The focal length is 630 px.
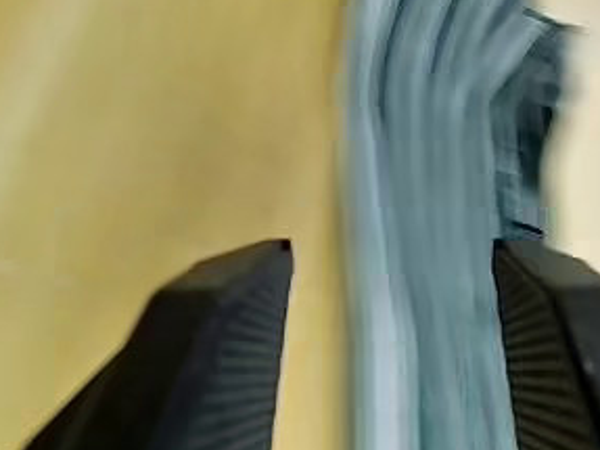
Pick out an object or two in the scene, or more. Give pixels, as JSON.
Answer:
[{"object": "shirt", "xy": [446, 302]}]

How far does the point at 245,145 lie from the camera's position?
23.3 centimetres

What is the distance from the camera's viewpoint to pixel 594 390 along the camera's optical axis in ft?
0.198

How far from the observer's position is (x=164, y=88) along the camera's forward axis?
0.693 feet

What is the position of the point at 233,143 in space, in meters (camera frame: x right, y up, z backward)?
(-0.024, 0.029, -0.229)

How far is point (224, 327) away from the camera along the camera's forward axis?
0.069m

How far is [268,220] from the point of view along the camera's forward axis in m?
0.235

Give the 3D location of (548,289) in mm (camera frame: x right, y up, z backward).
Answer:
(29, -7, -72)

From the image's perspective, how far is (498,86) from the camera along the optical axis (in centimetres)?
35.1

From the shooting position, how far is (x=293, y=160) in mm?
246

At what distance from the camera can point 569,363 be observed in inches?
2.50
